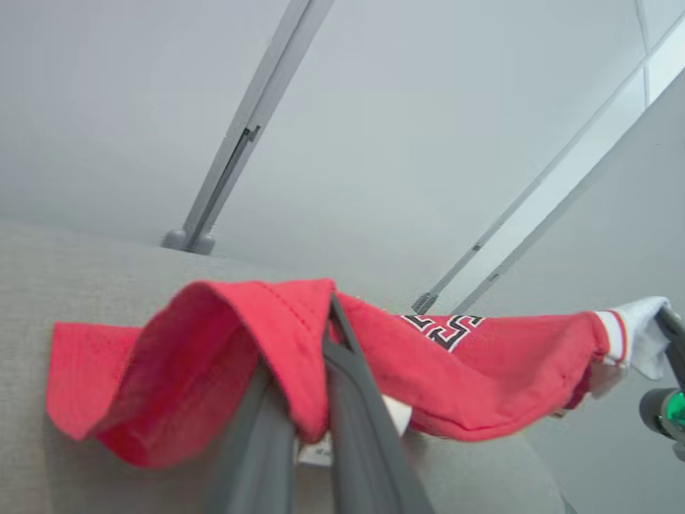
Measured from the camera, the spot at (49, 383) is 20.7 centimeters away.
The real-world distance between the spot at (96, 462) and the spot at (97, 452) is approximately 0.6 centimeters.
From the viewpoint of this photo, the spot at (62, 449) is 19.4 centimeters away.
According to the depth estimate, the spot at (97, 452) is 20.4 centimeters from the camera.
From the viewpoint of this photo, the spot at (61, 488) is 18.0 centimeters away.
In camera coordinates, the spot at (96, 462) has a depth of 20.0 centimeters.
